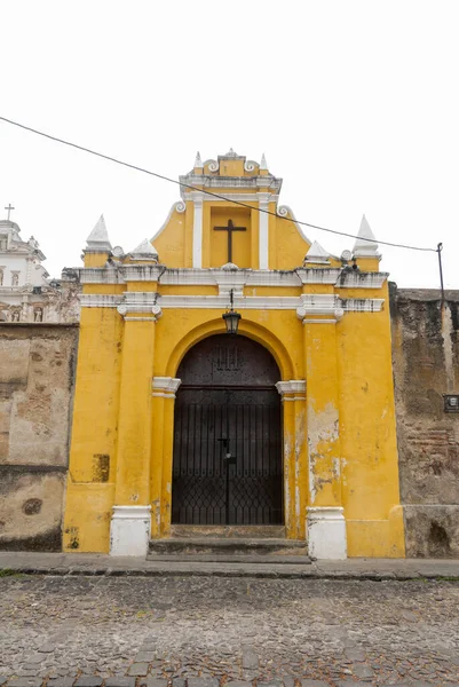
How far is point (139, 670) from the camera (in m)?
4.03
